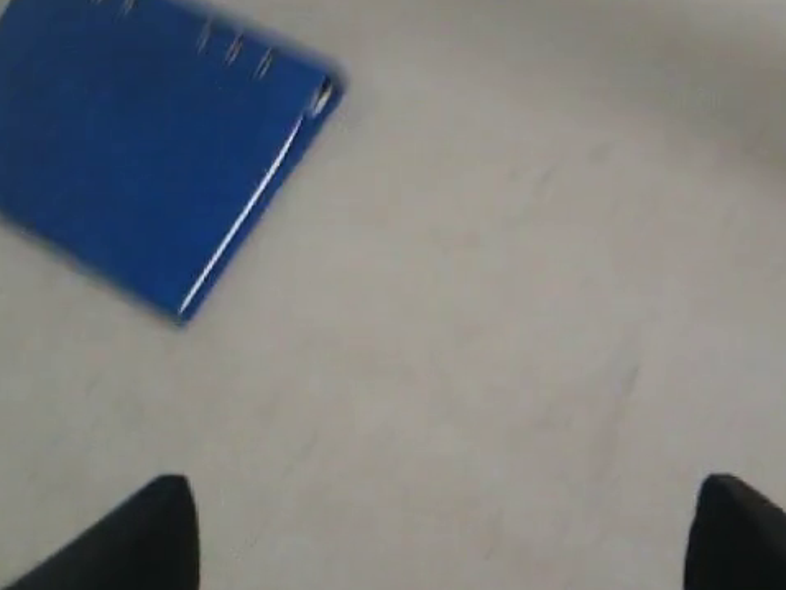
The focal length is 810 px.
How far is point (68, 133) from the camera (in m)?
0.42
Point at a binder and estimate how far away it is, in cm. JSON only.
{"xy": [122, 119], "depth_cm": 41.6}
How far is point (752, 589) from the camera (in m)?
0.09
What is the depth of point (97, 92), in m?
0.42
